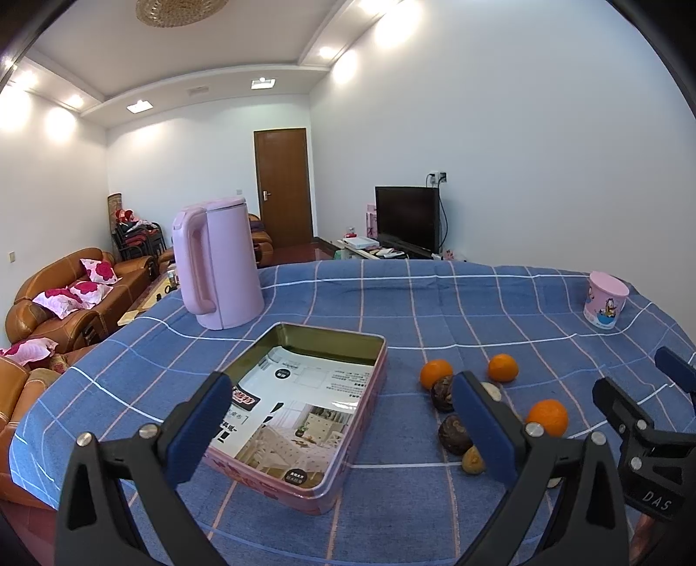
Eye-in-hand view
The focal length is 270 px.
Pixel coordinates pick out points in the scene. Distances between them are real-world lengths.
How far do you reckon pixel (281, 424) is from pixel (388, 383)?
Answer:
The distance is about 12.9 cm.
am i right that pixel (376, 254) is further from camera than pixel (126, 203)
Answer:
No
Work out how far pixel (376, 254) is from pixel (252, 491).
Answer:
About 196.0 cm, straight-line.
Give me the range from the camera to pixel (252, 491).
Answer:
Roughly 16.8 cm from the viewpoint.
